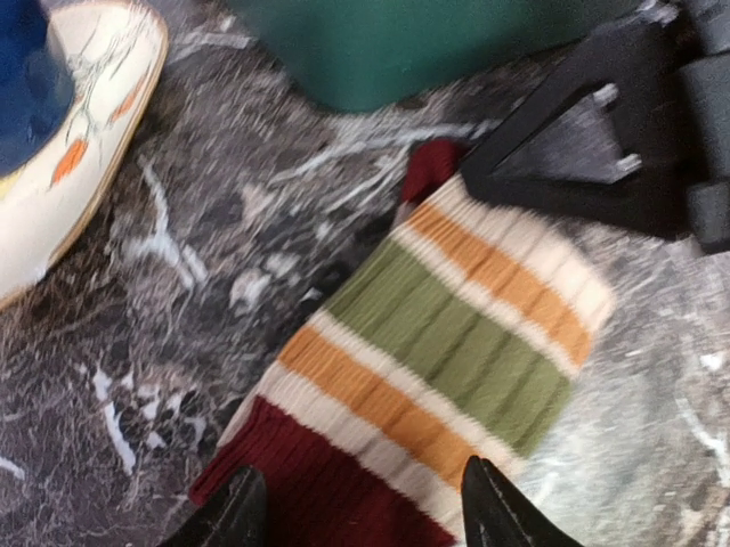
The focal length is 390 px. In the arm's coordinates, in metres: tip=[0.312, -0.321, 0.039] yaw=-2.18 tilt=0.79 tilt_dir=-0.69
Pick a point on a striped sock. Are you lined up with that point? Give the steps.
Striped sock: pixel (445, 358)
Spot straight below the gripper: (358, 471)
Error right in the image: about 0.028 m
Error up in the image: about 0.034 m
Image right, in the arm's axes = (cos(yaw), sin(yaw)) = (cos(-2.18), sin(-2.18)) = (-0.572, -0.820)
Image up, in the arm's axes = (-sin(yaw), cos(yaw)) = (0.820, -0.572)
Move = error right * image right + error up * image up = 0.028 * (-0.572, -0.820) + 0.034 * (0.820, -0.572) = (0.012, -0.042) m
Goal = tip + move = (0.312, -0.321) + (0.012, -0.042) = (0.324, -0.363) m
Length of the move = sqrt(0.012^2 + (-0.042)^2) = 0.044 m
Lined up (within 0.02 m)? 0.044 >= 0.02, so no
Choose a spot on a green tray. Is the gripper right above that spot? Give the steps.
Green tray: pixel (358, 56)
Spot straight below the gripper: (358, 471)
Error right in the image: about 0.001 m
Error up in the image: about 0.133 m
Image right, in the arm's axes = (cos(yaw), sin(yaw)) = (cos(-2.18), sin(-2.18)) = (-0.572, -0.820)
Image up, in the arm's axes = (-sin(yaw), cos(yaw)) = (0.820, -0.572)
Move = error right * image right + error up * image up = 0.001 * (-0.572, -0.820) + 0.133 * (0.820, -0.572) = (0.108, -0.077) m
Goal = tip + move = (0.312, -0.321) + (0.108, -0.077) = (0.420, -0.398) m
Length of the move = sqrt(0.108^2 + (-0.077)^2) = 0.133 m
Lined up (within 0.02 m)? 0.133 >= 0.02, so no
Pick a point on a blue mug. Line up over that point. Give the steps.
Blue mug: pixel (37, 82)
Spot straight below the gripper: (358, 471)
Error right in the image: about -0.136 m
Error up in the image: about 0.134 m
Image right, in the arm's axes = (cos(yaw), sin(yaw)) = (cos(-2.18), sin(-2.18)) = (-0.572, -0.820)
Image up, in the arm's axes = (-sin(yaw), cos(yaw)) = (0.820, -0.572)
Move = error right * image right + error up * image up = -0.136 * (-0.572, -0.820) + 0.134 * (0.820, -0.572) = (0.188, 0.035) m
Goal = tip + move = (0.312, -0.321) + (0.188, 0.035) = (0.500, -0.286) m
Length of the move = sqrt(0.188^2 + 0.035^2) = 0.191 m
Lined up before moving (within 0.02 m)? 0.191 >= 0.02, so no
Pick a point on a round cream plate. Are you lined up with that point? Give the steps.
Round cream plate: pixel (115, 40)
Spot straight below the gripper: (358, 471)
Error right in the image: about -0.128 m
Error up in the image: about 0.191 m
Image right, in the arm's axes = (cos(yaw), sin(yaw)) = (cos(-2.18), sin(-2.18)) = (-0.572, -0.820)
Image up, in the arm's axes = (-sin(yaw), cos(yaw)) = (0.820, -0.572)
Move = error right * image right + error up * image up = -0.128 * (-0.572, -0.820) + 0.191 * (0.820, -0.572) = (0.230, -0.004) m
Goal = tip + move = (0.312, -0.321) + (0.230, -0.004) = (0.542, -0.325) m
Length of the move = sqrt(0.230^2 + (-0.004)^2) = 0.230 m
Lined up (within 0.02 m)? 0.230 >= 0.02, so no
